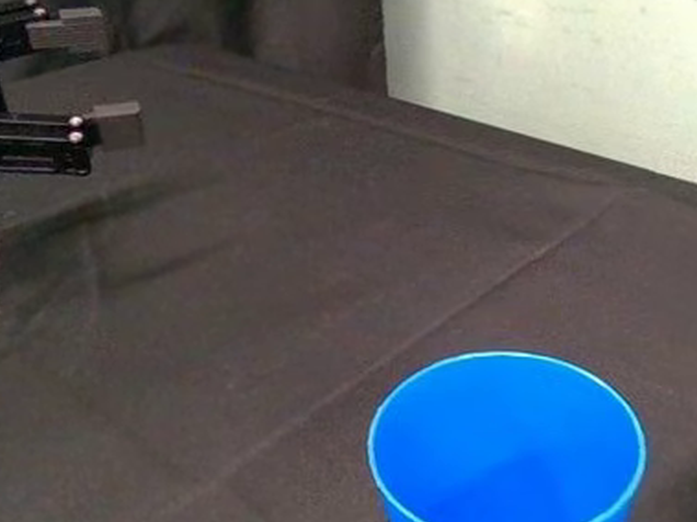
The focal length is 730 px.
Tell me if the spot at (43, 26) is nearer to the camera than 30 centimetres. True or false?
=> False
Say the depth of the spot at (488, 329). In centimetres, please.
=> 33 centimetres
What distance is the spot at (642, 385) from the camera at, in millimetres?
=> 289 millimetres
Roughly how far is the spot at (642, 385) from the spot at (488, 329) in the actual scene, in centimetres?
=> 8 centimetres
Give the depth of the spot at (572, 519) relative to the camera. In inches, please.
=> 8 inches
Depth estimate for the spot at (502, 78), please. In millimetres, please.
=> 866 millimetres
